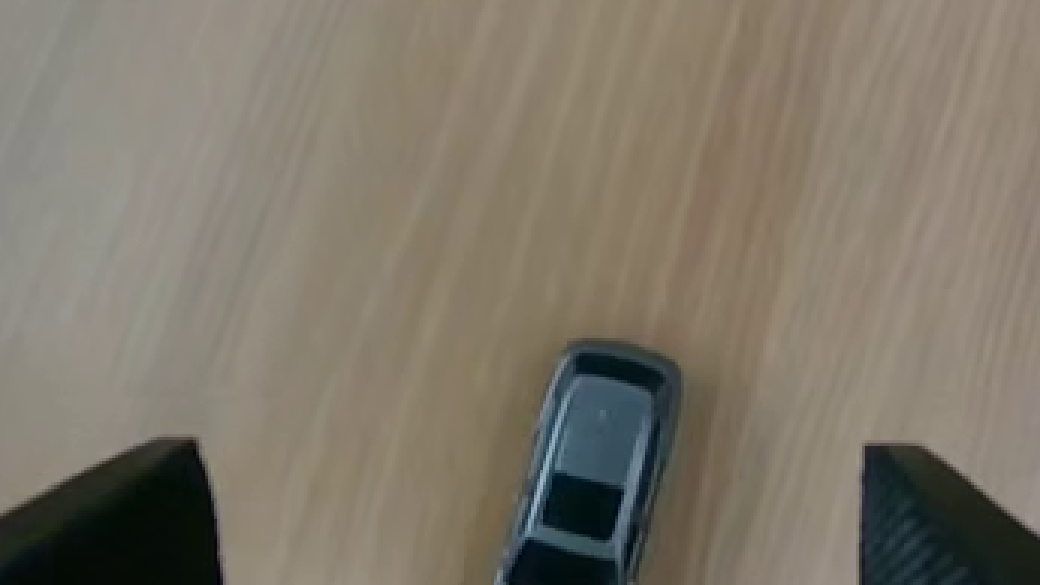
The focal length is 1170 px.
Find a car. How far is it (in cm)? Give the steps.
Position in the image: (607, 426)
Edge pixels: (517, 504), (645, 536)
Apparent size = sqrt((645 - 517)^2 + (536 - 504)^2) = 132 px
Real size: about 2.5 cm
Distance from the camera = focal length * real size / apparent size = 1170 * 2.5 / 132 = 22.2 cm
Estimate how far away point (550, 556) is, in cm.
21.6
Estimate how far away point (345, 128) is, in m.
0.25
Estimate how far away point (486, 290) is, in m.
0.24
